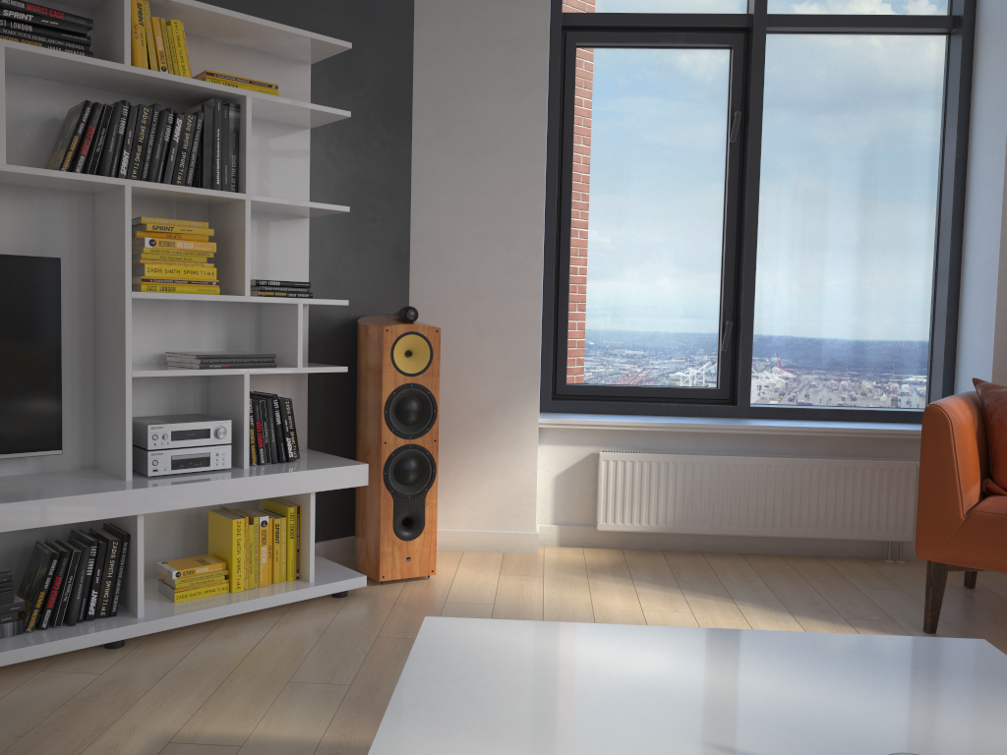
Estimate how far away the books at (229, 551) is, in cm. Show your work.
Opposite edges: (230, 511), (230, 591)
Real span ≈ 28.2 cm
Apparent span = 591 - 511 = 80 px
Focal length ≈ 870 px
Distance = focal length * real span / apparent span = 870 * 28.2 / 80 = 306.7 cm
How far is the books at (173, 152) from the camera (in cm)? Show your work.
Opposite edges: (181, 112), (167, 183)
Real span ≈ 24.3 cm
Apparent span = sqrt((181 - 167)^2 + (183 - 112)^2) = 72 px
Distance = focal length * real span / apparent span = 870 * 24.3 / 72 = 293.6 cm
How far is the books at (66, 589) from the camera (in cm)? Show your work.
Opposite edges: (64, 541), (60, 626)
Real span ≈ 26.5 cm
Apparent span = sqrt((64 - 60)^2 + (626 - 541)^2) = 85 px
Distance = focal length * real span / apparent span = 870 * 26.5 / 85 = 271.2 cm
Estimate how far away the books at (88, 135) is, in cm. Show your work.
Opposite edges: (102, 104), (75, 172)
Real span ≈ 23.0 cm
Apparent span = sqrt((102 - 75)^2 + (172 - 104)^2) = 73 px
Distance = focal length * real span / apparent span = 870 * 23.0 / 73 = 274.1 cm
